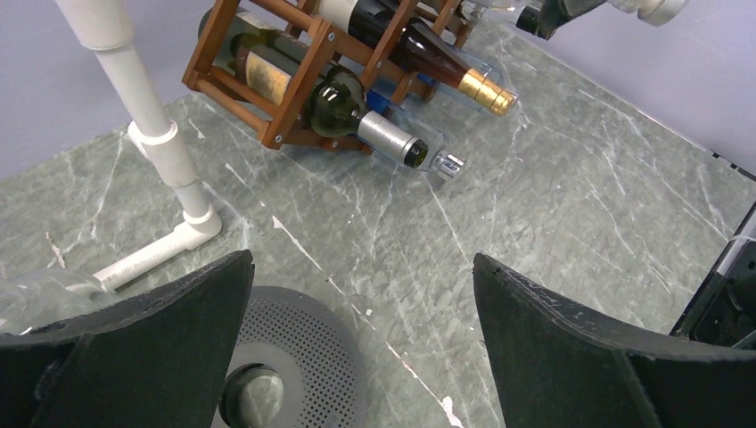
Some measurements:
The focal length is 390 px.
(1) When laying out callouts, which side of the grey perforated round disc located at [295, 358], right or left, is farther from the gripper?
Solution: Left.
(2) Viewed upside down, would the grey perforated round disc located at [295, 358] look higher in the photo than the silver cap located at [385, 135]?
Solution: Yes.
